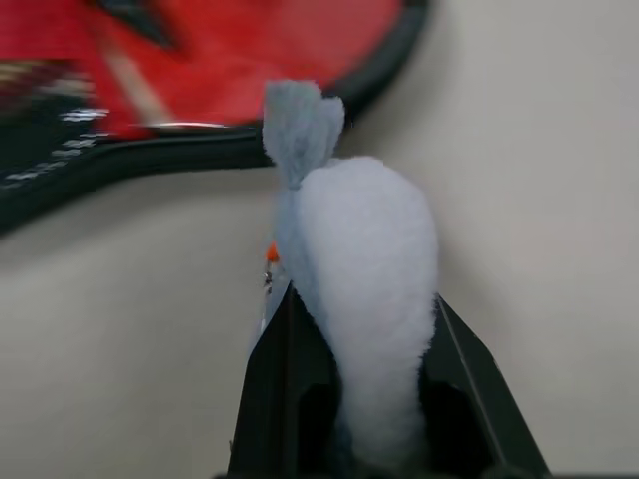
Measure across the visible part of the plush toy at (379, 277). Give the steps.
Actual size ≈ 2.6 cm
Edges: (293, 282), (436, 275)
Size in pixels = sqrt((436 - 293)^2 + (282 - 275)^2) = 143 px
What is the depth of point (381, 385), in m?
0.060
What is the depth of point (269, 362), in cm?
6.2
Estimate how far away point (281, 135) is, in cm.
7.7
